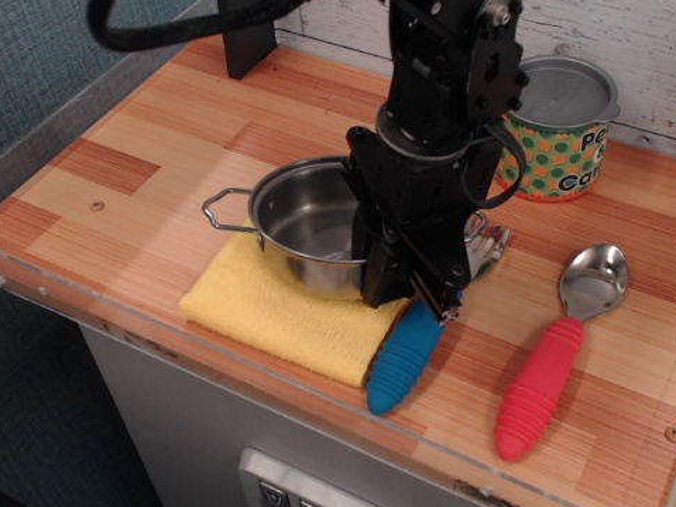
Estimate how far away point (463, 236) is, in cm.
37.7
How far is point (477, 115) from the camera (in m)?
0.331
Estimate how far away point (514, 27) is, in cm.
30.7
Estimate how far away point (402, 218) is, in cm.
37.3
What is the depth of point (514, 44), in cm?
31.6
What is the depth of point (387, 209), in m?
0.380
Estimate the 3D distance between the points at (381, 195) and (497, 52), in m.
0.098
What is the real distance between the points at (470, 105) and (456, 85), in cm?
0.9
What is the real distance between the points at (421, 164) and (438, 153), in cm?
1.0
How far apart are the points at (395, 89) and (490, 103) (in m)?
0.038
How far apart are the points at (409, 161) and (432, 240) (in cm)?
4.4
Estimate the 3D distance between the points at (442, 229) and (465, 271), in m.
0.024
